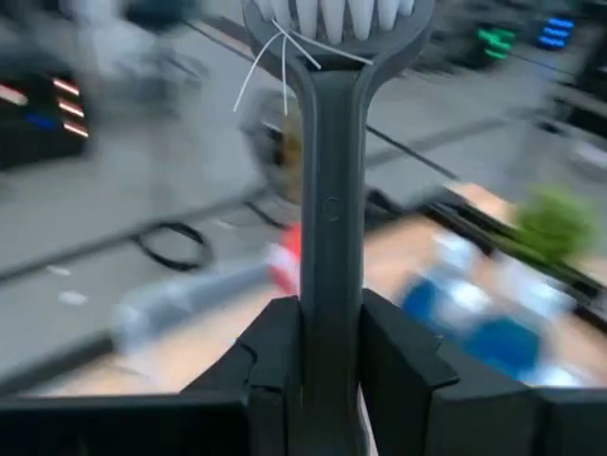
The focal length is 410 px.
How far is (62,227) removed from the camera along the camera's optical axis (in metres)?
1.772

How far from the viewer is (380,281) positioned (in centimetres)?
57.2

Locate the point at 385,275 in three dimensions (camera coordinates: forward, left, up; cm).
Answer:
(58.3, -11.4, -6.7)

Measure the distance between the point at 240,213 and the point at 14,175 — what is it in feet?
3.863

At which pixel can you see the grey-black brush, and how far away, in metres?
(328,190), 0.087 metres

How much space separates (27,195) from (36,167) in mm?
265

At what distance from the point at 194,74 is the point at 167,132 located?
3.930 feet

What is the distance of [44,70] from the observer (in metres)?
2.057

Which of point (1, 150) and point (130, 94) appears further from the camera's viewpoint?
point (130, 94)

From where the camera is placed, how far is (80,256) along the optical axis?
5.387 ft

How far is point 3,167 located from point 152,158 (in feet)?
2.454

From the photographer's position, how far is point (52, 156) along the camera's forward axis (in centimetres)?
217.1

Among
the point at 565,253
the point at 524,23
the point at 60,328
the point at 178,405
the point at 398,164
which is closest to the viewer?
the point at 178,405

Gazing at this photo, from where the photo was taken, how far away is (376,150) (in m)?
2.849

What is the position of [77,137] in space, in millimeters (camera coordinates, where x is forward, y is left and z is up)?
(2227, 1266, 507)

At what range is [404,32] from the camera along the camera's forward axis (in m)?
0.091

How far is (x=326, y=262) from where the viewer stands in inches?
3.44
